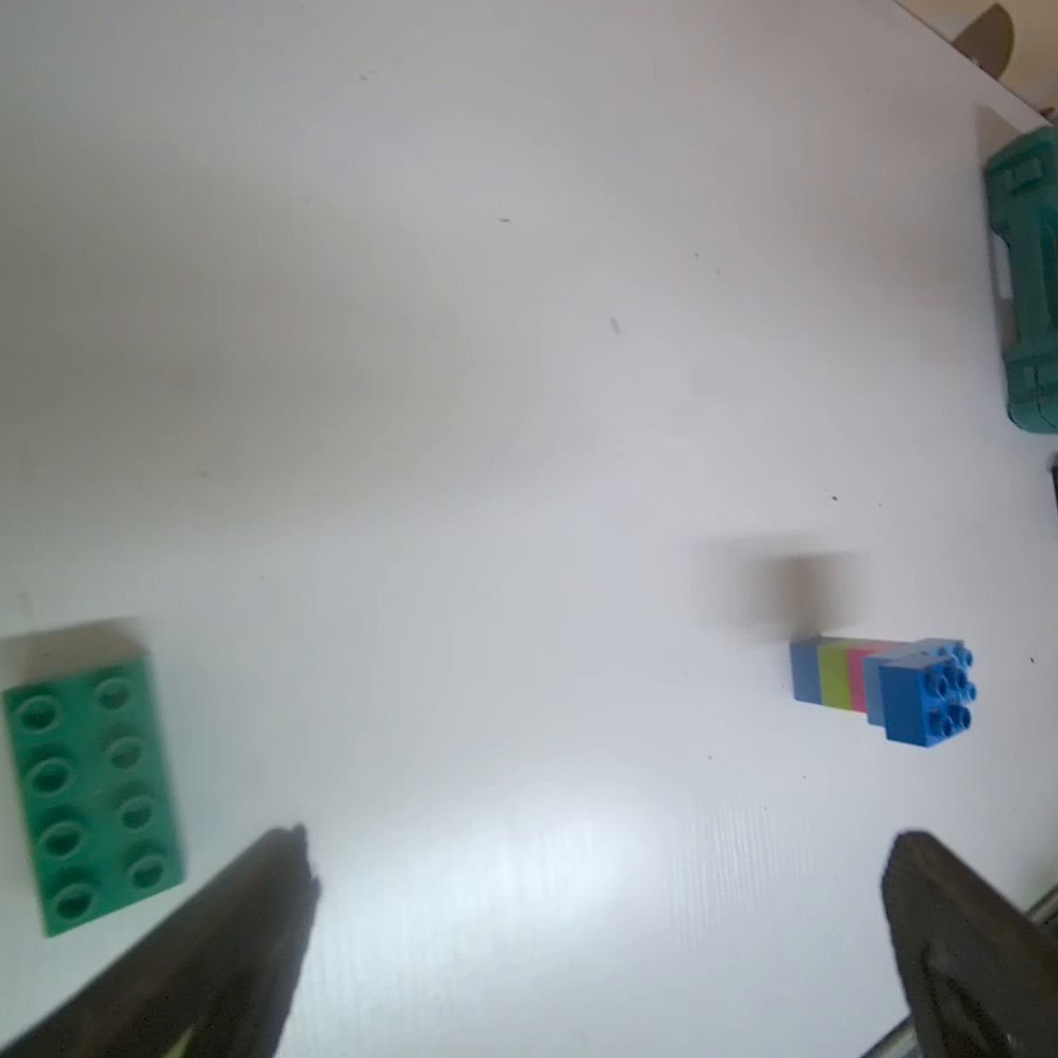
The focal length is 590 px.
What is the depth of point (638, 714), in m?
0.287
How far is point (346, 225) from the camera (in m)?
0.233
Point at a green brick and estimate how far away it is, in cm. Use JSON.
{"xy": [82, 721], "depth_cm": 16.6}
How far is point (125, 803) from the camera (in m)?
0.166
